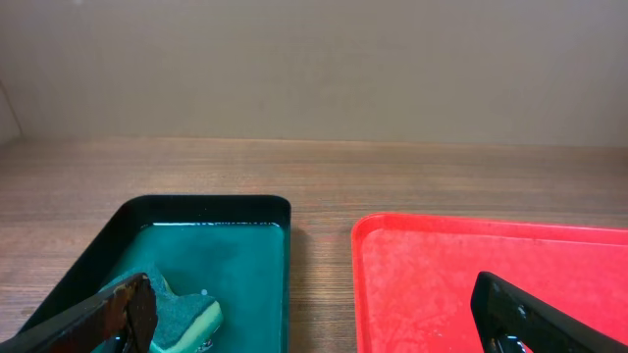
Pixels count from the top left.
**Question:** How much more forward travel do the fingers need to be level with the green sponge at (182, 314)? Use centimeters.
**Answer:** Around 9.7 centimeters forward.

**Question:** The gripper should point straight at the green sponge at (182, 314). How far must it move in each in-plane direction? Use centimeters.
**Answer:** You'd go 9.9 centimeters to the left and 12.4 centimeters down.

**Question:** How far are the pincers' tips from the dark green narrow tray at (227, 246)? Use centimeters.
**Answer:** About 27.0 centimeters.

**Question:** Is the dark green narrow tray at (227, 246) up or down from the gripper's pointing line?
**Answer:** In the gripper frame, the vertical direction toward the dark green narrow tray at (227, 246) is down.

